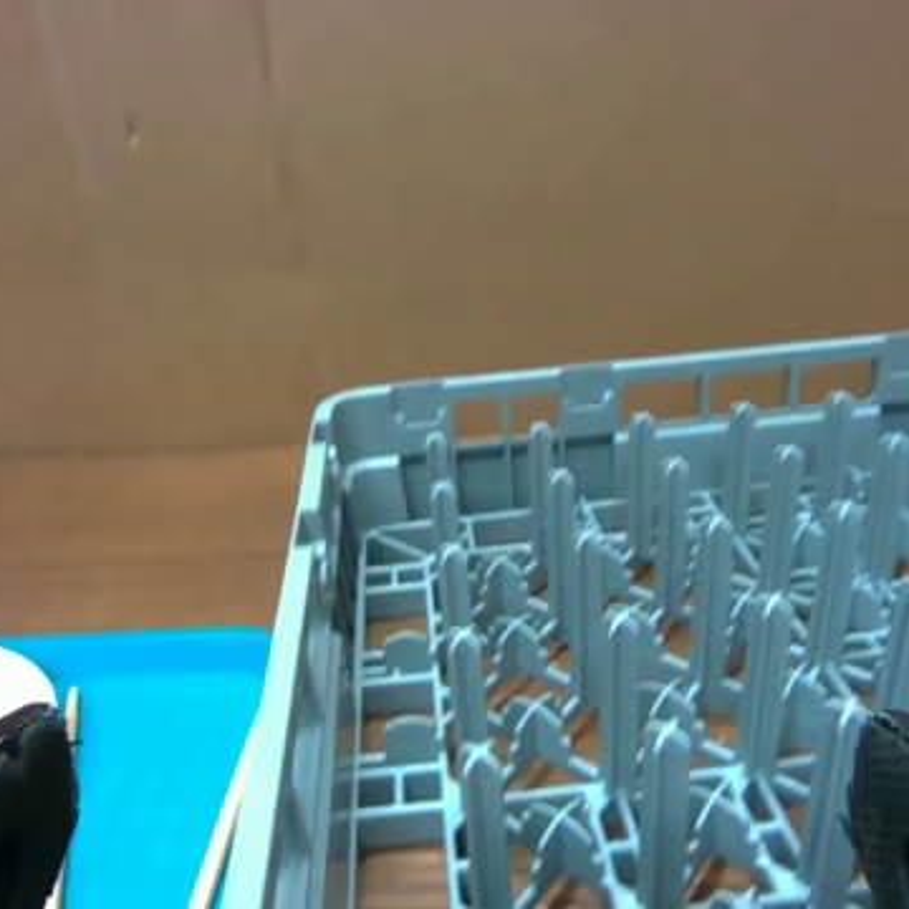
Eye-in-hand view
Sideways direction to move the gripper away from the teal tray near [167, 683]?
right

Does the gripper overshoot the teal tray near [167, 683] with its fingertips when it advances 100 mm in its pointing direction? Yes or no?
No.

